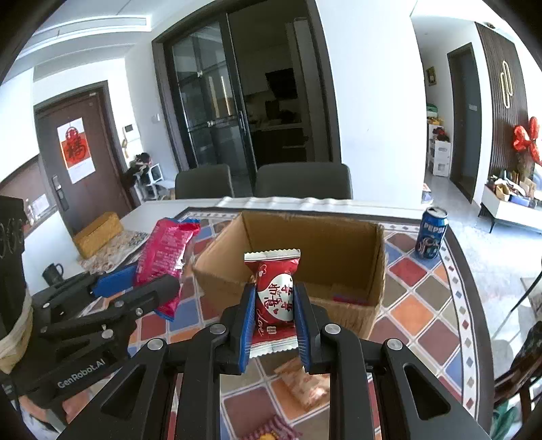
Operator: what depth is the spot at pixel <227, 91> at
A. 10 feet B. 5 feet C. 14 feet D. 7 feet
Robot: B. 5 feet
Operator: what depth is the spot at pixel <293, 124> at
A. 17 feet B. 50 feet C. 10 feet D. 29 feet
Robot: C. 10 feet
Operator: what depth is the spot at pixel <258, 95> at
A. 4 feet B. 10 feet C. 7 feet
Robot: B. 10 feet
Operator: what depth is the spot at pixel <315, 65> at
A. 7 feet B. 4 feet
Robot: B. 4 feet
